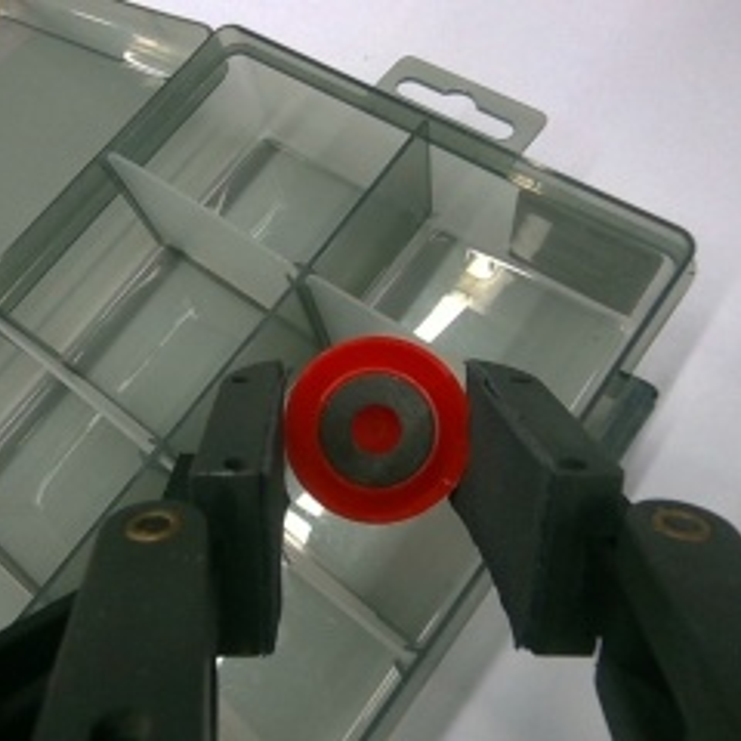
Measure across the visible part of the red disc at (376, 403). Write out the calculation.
Actual span: about 2.5 cm
Opposite edges: (376, 338), (376, 523)
Span in pixels = 523 - 338 = 185 px
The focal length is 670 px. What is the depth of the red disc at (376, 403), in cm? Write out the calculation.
Depth = focal length * actual span / span in pixels = 670 * 2.5 / 185 = 9.1 cm
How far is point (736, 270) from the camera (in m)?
0.17
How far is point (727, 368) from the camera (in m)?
0.16
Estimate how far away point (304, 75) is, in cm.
16.8
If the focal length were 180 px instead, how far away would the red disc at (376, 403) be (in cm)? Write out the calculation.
Depth = focal length * actual span / span in pixels = 180 * 2.5 / 185 = 2.4 cm
